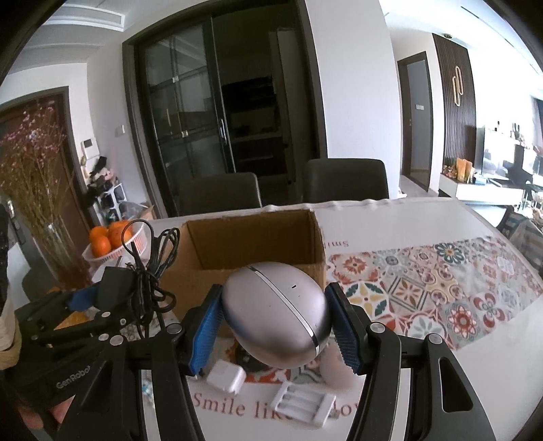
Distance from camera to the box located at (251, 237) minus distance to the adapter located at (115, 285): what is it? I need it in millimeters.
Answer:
244 mm.
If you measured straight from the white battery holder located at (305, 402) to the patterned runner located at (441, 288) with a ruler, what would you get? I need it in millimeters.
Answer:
335 mm.
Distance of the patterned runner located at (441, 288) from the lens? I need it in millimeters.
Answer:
313 mm.
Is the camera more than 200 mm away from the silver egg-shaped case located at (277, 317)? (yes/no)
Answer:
No.
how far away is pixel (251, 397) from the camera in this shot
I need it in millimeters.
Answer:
222 mm.
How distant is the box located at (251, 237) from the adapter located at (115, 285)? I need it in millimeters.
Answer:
260 mm.
